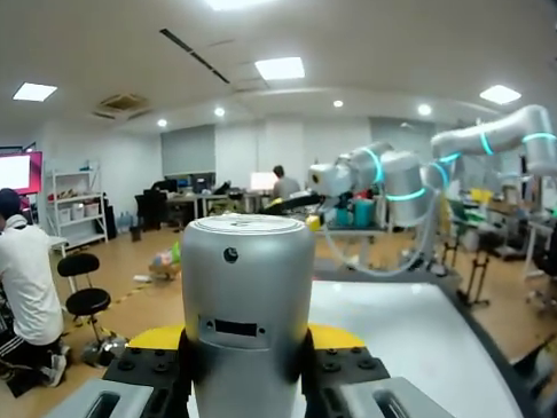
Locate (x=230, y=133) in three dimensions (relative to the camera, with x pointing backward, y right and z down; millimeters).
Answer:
(-5127, -1021, -1685)

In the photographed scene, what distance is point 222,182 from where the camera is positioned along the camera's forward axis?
5.238 metres

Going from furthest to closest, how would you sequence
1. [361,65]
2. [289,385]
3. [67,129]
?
[67,129], [361,65], [289,385]

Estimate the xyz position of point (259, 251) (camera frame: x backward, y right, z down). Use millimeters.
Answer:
(-73, -6, 13)

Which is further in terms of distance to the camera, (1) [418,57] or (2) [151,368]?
(1) [418,57]

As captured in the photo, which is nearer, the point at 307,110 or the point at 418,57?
the point at 418,57

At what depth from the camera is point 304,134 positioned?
498.3 centimetres

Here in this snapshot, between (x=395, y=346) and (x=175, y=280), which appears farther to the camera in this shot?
(x=175, y=280)

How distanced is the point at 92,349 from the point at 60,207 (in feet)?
11.640

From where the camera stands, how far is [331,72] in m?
3.098

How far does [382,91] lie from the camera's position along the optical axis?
3524 millimetres

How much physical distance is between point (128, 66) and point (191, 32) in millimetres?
1046

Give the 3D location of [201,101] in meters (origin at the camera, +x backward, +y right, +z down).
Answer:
(-3.972, -1.360, -1.993)

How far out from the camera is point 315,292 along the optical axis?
25.41 inches

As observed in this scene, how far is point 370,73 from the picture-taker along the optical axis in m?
2.981

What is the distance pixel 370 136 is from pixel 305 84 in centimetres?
205.9

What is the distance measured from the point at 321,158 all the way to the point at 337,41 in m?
2.899

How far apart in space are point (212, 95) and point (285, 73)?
55.89 inches

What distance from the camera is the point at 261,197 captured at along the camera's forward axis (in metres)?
4.965

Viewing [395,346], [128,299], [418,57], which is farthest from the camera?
[418,57]

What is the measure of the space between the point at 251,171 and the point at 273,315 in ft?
17.016

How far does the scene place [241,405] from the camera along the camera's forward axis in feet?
0.231

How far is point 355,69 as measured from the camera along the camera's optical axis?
289.1 centimetres
